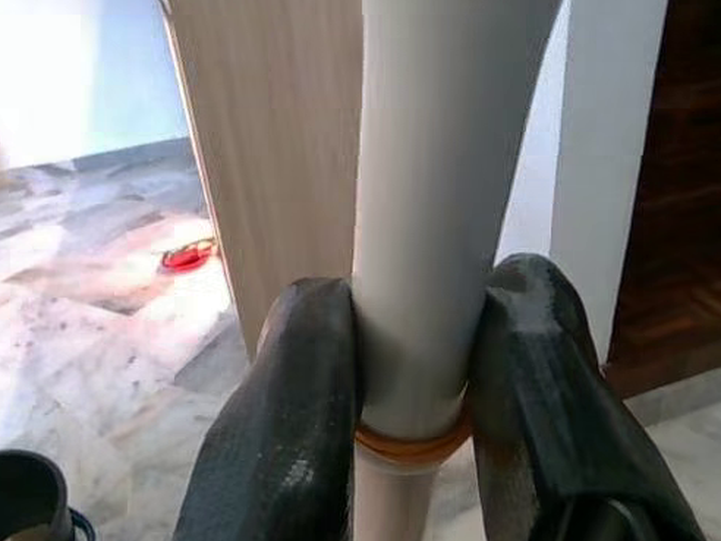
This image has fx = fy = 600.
Is the point at column 456, row 46 more distant from the camera than 3.9 centimeters? Reply YES or NO.
YES
Determine whether the point at column 449, row 425 or the point at column 91, row 406 is closer to the camera.
The point at column 449, row 425
Tell me whether the point at column 418, row 321 is closer to the camera than the point at column 28, row 436. Reply YES or NO.
YES
How far into the scene is the point at column 356, row 377, counting from the camera (centimeters)?
Approx. 8.6 centimeters
Find the distance between the point at column 576, row 324 and the camera. Answer in centimeters.
Approx. 7.7 centimeters
